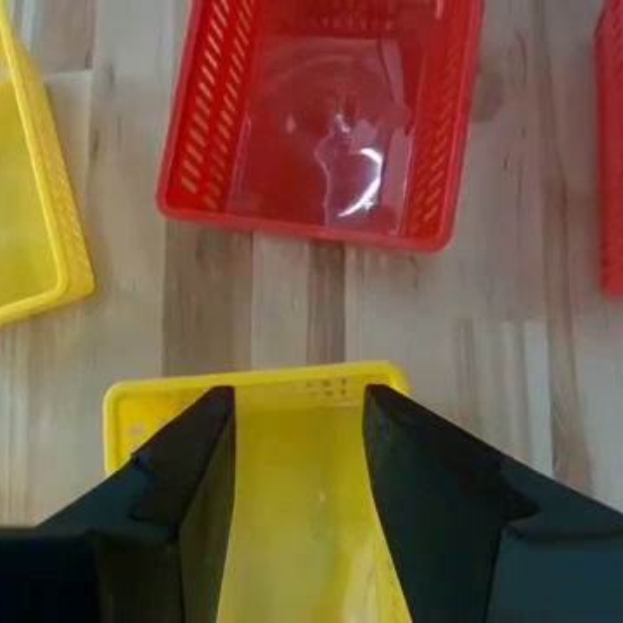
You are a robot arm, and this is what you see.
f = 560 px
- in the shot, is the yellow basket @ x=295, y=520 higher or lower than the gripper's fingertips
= lower
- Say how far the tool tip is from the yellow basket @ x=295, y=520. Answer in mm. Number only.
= 162
